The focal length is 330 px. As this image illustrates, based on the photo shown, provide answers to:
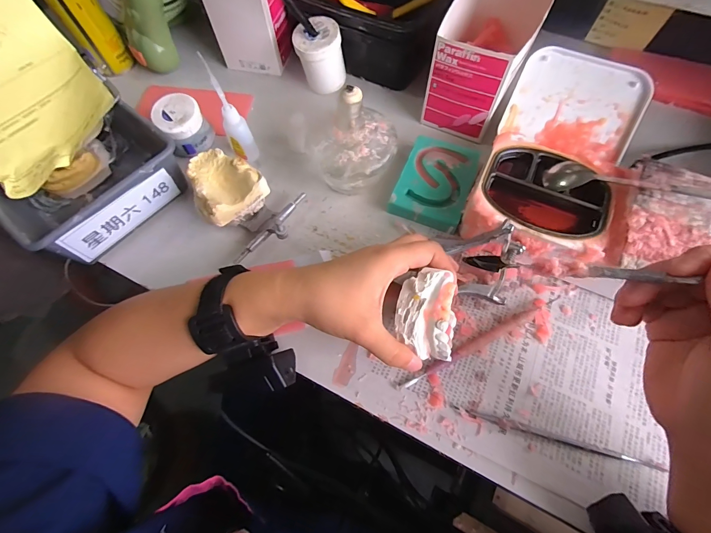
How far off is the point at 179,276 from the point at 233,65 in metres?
0.320

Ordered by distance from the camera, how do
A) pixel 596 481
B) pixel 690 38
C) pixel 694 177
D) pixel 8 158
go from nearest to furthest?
pixel 596 481 → pixel 694 177 → pixel 8 158 → pixel 690 38

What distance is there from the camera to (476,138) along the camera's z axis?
40.4cm

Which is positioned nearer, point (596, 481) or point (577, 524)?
point (577, 524)

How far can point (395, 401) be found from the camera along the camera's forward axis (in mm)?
286

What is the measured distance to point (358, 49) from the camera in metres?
0.441

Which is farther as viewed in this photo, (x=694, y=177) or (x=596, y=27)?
(x=596, y=27)

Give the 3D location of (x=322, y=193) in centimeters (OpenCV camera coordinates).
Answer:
(-3.8, -8.3, 38.0)

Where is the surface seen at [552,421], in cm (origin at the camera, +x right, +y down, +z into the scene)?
(16.4, 13.0, 27.8)

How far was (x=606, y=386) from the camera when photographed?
0.290 metres

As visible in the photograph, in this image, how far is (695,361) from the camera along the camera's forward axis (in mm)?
177

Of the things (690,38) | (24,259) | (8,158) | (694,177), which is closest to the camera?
(694,177)

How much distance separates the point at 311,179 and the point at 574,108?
29.5cm

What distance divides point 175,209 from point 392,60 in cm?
31.9

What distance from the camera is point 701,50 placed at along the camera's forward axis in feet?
1.402

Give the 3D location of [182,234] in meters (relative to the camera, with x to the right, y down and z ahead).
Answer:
(-0.183, -0.034, 0.352)

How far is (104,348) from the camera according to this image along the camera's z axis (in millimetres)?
272

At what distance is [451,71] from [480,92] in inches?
1.49

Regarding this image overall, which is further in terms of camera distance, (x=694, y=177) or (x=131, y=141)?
(x=131, y=141)

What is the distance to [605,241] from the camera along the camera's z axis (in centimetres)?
28.8

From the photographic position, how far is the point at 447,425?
27.8 cm

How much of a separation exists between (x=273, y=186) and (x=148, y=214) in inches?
5.36

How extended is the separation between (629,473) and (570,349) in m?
0.099
